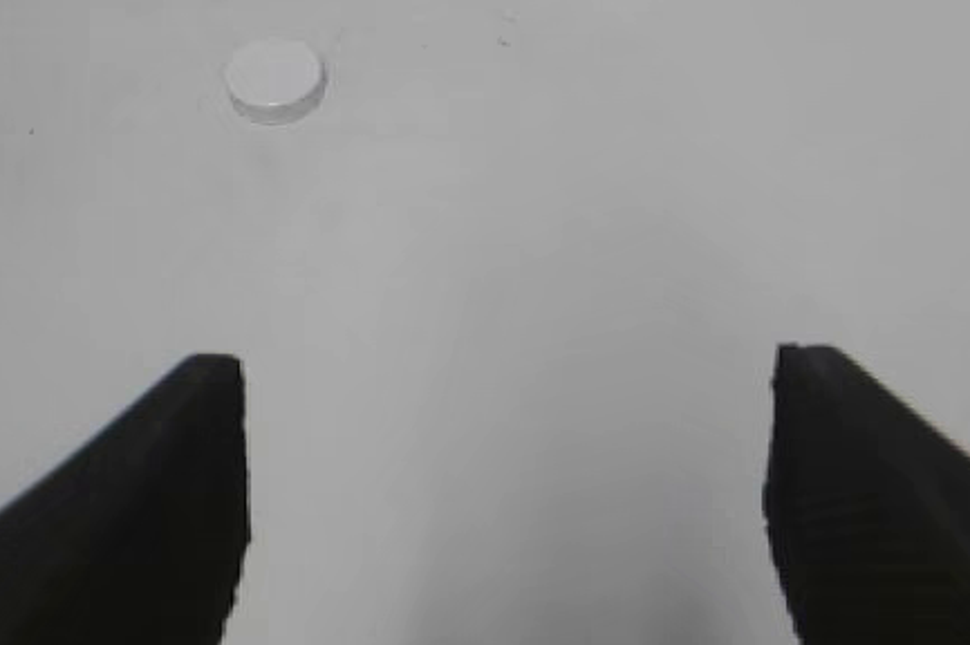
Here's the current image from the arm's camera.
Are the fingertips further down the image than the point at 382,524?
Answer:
no
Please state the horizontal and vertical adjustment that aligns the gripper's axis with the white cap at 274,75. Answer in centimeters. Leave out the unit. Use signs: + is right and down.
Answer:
-9.1, 6.4
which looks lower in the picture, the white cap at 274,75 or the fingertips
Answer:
the fingertips
